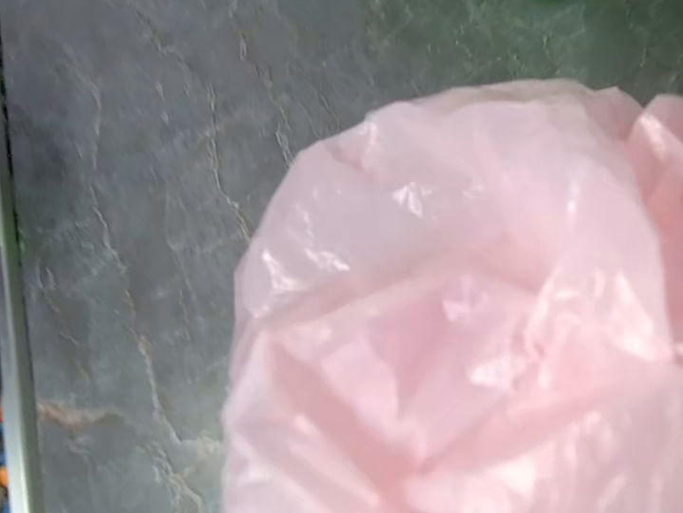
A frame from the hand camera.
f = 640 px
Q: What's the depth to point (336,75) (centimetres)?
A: 38.9 cm.
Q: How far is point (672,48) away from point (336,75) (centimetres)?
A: 19.3 cm.
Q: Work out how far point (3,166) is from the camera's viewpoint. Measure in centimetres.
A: 44.8 cm.
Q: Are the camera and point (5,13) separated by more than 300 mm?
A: Yes.
